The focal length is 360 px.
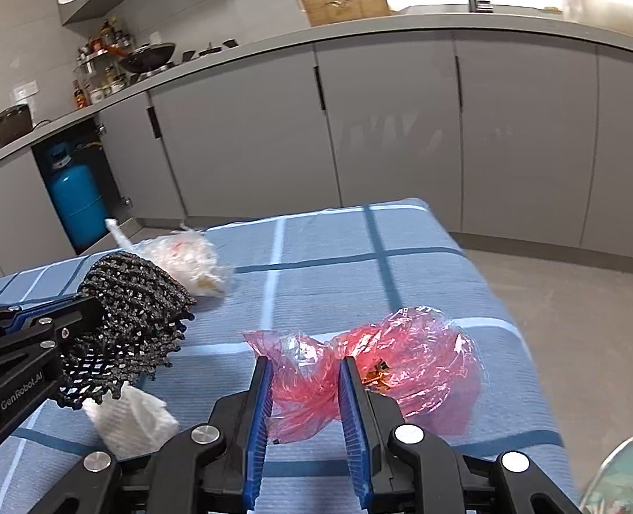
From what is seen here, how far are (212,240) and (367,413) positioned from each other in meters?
0.370

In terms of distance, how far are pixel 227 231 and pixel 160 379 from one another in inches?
8.92

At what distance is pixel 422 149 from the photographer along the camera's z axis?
1.021 meters

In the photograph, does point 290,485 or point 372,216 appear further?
point 372,216

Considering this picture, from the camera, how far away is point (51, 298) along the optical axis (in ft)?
1.284

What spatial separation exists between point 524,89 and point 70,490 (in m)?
1.089

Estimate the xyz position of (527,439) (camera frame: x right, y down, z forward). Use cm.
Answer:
(12.3, 10.2, 15.9)

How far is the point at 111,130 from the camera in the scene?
1.525 m

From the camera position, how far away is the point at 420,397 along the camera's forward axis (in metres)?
0.134

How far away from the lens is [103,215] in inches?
68.32

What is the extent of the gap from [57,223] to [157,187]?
21.67 inches

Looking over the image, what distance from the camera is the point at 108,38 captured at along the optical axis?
1.683 meters

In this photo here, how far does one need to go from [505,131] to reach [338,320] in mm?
897

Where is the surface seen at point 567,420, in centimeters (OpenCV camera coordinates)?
(55.9, 34.4, 57.9)

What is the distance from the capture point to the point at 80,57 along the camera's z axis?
167.0 cm

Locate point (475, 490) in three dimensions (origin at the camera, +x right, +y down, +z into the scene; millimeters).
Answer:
(35, 49, 59)

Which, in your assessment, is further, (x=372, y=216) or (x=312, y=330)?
(x=372, y=216)

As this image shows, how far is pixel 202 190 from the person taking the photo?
59.37 inches

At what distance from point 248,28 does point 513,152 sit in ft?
4.598

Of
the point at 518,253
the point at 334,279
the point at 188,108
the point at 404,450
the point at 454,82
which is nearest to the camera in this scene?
the point at 404,450

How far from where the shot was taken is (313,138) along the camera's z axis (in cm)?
115.7

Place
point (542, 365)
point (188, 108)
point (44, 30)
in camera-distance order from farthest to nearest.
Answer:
point (44, 30) > point (188, 108) > point (542, 365)

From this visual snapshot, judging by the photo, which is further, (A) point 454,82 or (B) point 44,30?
(B) point 44,30
